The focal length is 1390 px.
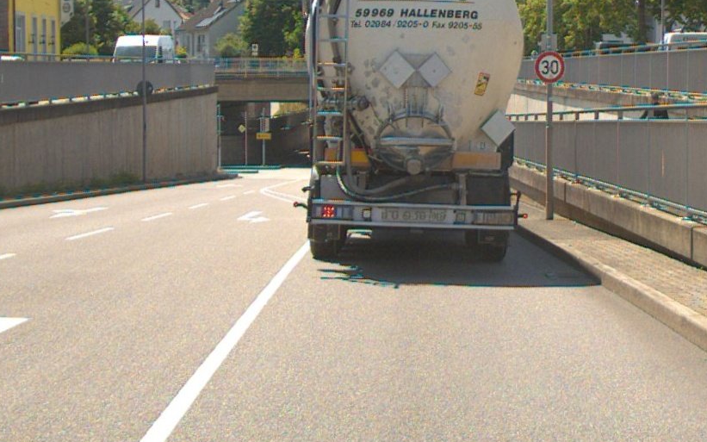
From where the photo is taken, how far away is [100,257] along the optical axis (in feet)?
58.4

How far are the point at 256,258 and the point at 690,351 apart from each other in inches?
345

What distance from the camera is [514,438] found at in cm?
718

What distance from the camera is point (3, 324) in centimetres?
1128

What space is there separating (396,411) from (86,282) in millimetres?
7529

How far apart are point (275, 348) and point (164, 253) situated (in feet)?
28.7

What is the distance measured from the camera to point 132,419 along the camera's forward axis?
7518 mm

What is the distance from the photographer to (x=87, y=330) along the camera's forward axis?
10951 mm

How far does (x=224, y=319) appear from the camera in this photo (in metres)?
11.8

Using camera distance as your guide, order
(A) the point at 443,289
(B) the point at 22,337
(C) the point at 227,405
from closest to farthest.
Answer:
(C) the point at 227,405, (B) the point at 22,337, (A) the point at 443,289

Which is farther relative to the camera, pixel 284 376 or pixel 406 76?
pixel 406 76

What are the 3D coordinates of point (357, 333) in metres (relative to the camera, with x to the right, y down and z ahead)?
(0.04, 0.84, 10.98)

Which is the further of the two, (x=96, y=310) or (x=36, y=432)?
(x=96, y=310)

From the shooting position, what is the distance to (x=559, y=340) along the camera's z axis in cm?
1053

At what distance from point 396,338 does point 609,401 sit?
2914 millimetres

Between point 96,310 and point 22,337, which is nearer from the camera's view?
point 22,337

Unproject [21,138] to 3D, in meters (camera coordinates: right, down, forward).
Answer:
(-8.30, -2.01, 35.79)

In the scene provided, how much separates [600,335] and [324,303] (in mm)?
3112

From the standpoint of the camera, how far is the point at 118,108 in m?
47.4

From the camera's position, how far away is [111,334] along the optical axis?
35.2 ft

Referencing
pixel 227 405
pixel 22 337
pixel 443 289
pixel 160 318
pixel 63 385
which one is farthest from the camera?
pixel 443 289

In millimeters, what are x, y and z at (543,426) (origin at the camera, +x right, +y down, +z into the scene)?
(1001, 1032, 7313)

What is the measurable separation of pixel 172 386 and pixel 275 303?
4309mm
